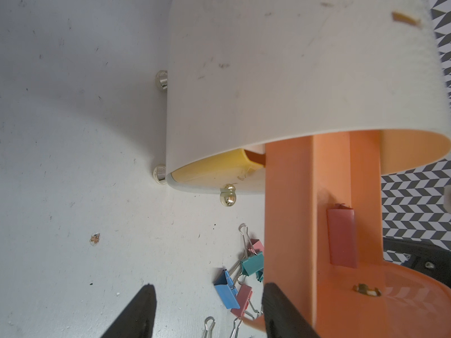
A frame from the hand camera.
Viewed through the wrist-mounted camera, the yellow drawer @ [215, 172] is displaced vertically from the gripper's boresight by 3.0 centimetres up.
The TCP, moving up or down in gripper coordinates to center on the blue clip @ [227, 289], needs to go 19.3 centimetres down.
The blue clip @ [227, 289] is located 23.8 centimetres from the end effector's fingertips.
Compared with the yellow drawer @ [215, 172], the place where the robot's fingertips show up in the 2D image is lower.
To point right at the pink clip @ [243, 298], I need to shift 7.8 centimetres right and 24.3 centimetres down.
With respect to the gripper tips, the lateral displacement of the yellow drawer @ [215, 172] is 1.2 centimetres right.
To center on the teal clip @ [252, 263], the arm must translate right.
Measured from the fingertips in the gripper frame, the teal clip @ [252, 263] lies 9.7 centimetres right, 19.8 centimetres down and 18.5 centimetres forward.
